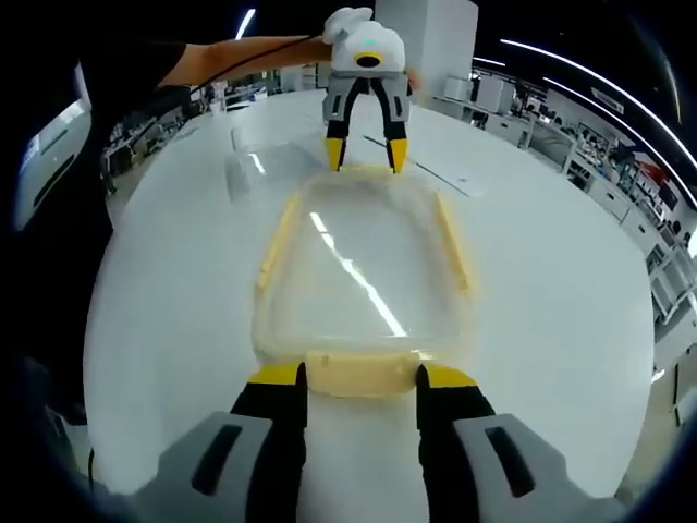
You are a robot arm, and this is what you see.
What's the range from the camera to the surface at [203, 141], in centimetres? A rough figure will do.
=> 53 centimetres
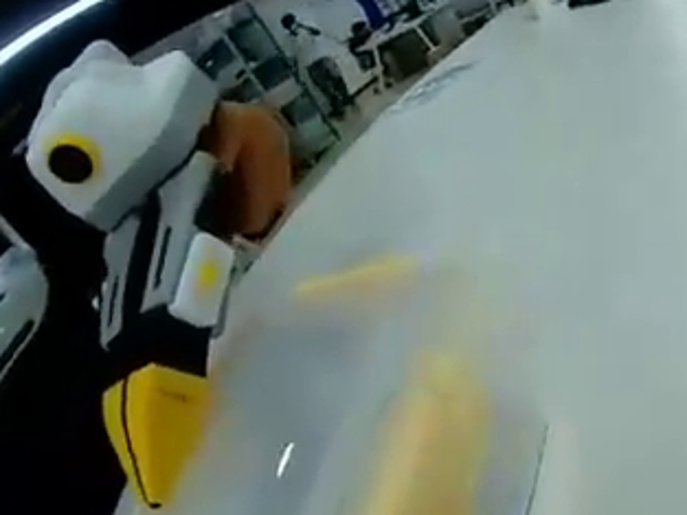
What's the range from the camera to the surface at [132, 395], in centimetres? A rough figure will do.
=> 16 centimetres
